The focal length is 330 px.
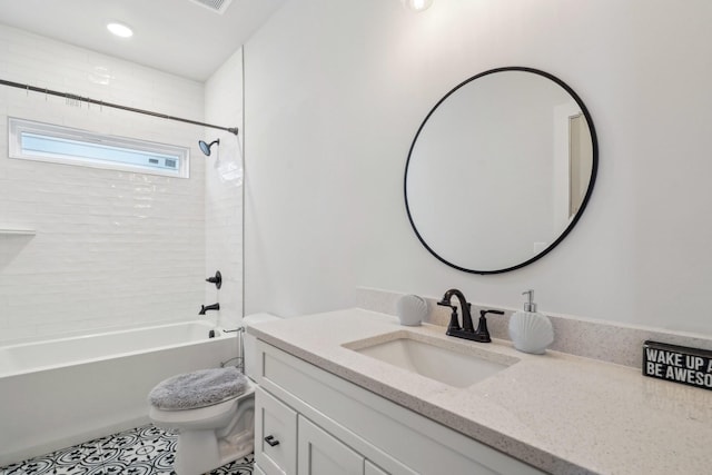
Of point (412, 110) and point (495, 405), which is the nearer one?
point (495, 405)

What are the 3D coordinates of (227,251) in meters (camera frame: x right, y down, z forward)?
(-1.15, 0.13, 2.98)

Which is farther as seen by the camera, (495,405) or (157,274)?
(157,274)

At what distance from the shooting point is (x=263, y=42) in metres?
2.49

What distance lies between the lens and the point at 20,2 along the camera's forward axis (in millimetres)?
2260

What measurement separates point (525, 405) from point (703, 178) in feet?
2.23

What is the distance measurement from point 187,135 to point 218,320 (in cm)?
185

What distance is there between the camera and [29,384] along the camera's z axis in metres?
1.95

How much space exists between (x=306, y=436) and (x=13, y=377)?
6.67 feet

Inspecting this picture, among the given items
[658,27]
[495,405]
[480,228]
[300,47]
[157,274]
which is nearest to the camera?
[495,405]

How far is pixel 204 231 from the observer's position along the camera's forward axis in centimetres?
341

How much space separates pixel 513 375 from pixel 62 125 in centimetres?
355

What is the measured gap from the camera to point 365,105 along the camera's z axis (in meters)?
1.65

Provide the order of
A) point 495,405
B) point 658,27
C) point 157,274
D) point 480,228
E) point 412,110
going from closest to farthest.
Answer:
point 495,405
point 658,27
point 480,228
point 412,110
point 157,274

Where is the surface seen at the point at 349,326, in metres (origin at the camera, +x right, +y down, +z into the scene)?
(-0.02, 0.34, 1.29)

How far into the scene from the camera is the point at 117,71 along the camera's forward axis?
9.64 ft

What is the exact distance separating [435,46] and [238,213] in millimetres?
2036

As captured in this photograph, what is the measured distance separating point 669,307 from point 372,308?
1.02 metres

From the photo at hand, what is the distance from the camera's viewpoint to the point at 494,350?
1.00m

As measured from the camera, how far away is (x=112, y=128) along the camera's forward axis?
292 centimetres

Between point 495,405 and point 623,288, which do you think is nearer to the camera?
point 495,405

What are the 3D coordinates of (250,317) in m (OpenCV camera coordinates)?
(-0.71, 0.54, 2.27)

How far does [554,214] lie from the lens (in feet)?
3.34
